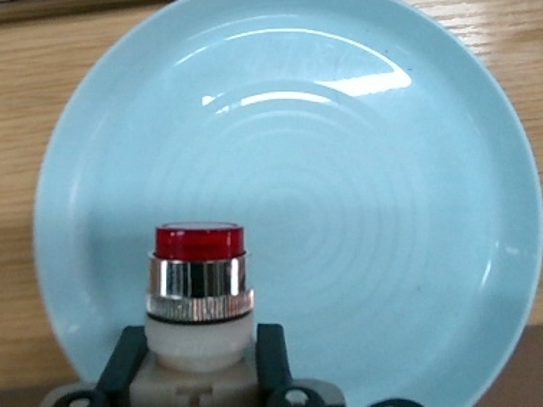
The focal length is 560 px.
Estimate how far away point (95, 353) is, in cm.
21.0
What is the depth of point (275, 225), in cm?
23.1
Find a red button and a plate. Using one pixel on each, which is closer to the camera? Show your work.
Red button: pixel (199, 278), depth ≈ 13.7 cm
Plate: pixel (350, 214), depth ≈ 23.1 cm
Compare the depths: 13.7 < 23.1
Closer: red button
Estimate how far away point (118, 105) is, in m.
0.224
